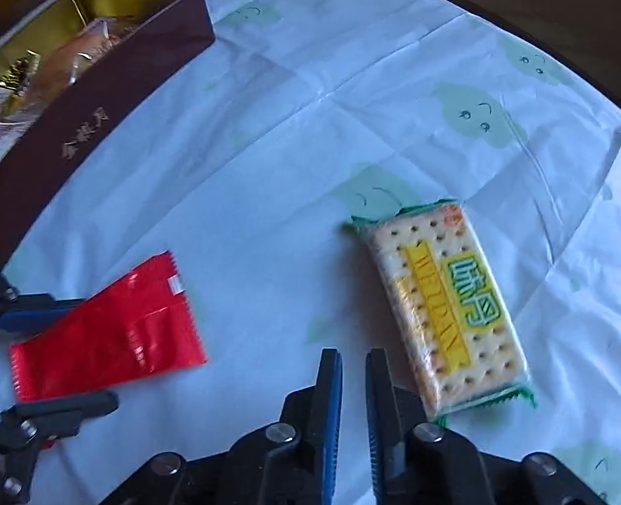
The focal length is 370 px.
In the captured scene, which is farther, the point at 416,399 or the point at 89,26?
the point at 89,26

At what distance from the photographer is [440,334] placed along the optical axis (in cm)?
14.0

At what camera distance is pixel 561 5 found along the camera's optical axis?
765mm

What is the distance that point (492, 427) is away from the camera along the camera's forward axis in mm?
137

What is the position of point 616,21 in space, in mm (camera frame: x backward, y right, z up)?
(-637, 855, 690)

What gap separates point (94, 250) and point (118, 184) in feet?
0.147

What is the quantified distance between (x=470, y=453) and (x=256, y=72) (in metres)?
0.253

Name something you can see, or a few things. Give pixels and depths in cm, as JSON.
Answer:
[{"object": "cracker pack", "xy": [446, 310], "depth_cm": 14.4}]

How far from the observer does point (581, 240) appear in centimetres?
16.6

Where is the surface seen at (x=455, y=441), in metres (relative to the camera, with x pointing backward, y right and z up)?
(-0.070, 0.031, -0.042)

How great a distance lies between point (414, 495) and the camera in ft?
0.207

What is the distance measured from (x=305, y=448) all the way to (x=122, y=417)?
4.86 inches

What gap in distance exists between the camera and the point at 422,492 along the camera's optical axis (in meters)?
0.063

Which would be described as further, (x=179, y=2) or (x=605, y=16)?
(x=605, y=16)

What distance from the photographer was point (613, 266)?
0.157 metres

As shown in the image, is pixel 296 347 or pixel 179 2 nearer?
pixel 296 347

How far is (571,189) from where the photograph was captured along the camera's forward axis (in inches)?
7.05

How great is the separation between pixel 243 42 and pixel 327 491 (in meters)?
0.295
